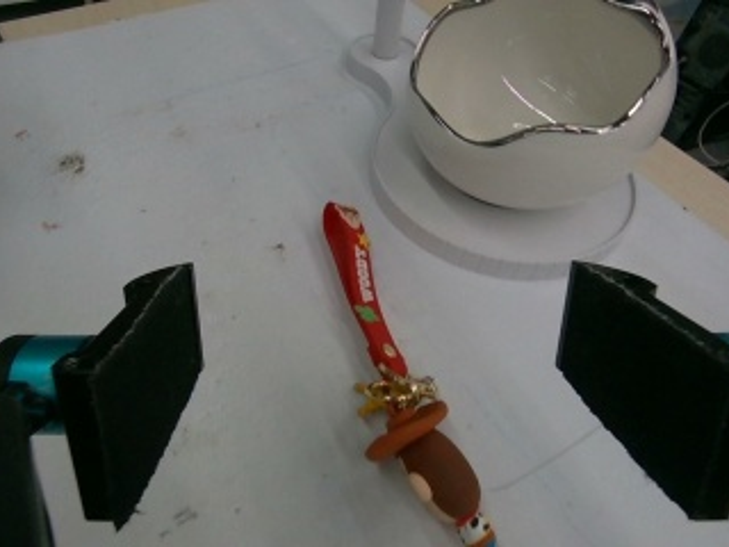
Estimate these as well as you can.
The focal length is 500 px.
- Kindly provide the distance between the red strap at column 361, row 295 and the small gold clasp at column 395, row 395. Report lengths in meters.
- 0.061 m
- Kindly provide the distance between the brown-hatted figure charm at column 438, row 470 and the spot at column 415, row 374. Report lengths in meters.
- 0.057 m
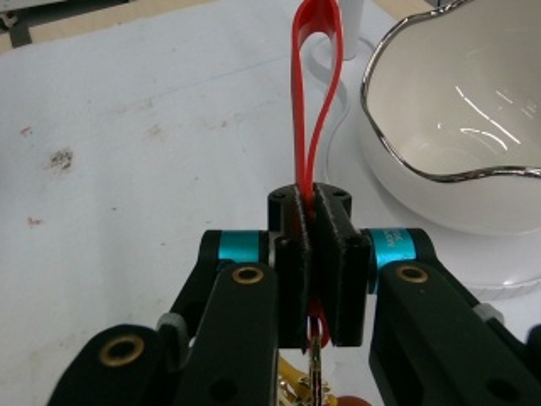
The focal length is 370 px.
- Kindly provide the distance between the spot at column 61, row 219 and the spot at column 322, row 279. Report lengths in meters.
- 0.220 m
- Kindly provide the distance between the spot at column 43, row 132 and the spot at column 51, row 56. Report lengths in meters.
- 0.113 m
